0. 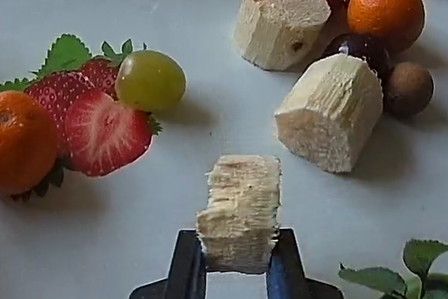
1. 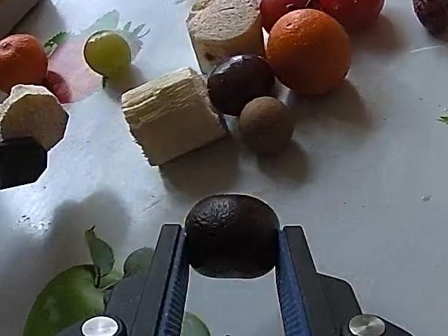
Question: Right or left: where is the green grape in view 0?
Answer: left

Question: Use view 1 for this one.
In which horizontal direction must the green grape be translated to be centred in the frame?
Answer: right

